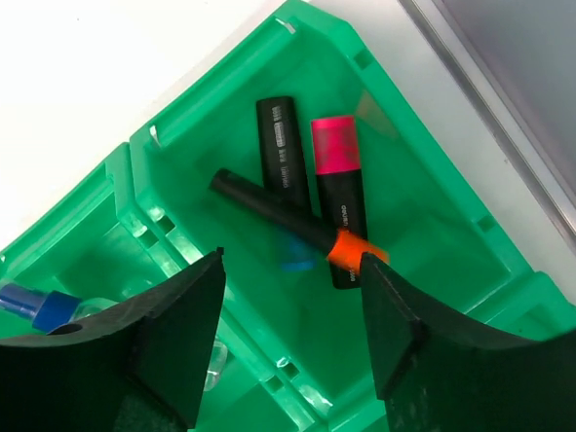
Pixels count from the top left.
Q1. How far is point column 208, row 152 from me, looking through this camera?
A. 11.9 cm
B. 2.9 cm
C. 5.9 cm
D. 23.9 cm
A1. D. 23.9 cm

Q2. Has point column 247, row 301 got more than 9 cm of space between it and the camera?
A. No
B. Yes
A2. B. Yes

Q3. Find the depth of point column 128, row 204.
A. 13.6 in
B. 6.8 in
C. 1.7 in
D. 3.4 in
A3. B. 6.8 in

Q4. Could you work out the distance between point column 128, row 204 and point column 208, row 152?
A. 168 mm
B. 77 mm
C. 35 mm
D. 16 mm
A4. B. 77 mm

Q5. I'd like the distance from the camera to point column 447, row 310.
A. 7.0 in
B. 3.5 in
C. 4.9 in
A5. B. 3.5 in

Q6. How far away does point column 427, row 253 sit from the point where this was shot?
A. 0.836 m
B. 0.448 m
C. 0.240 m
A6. C. 0.240 m

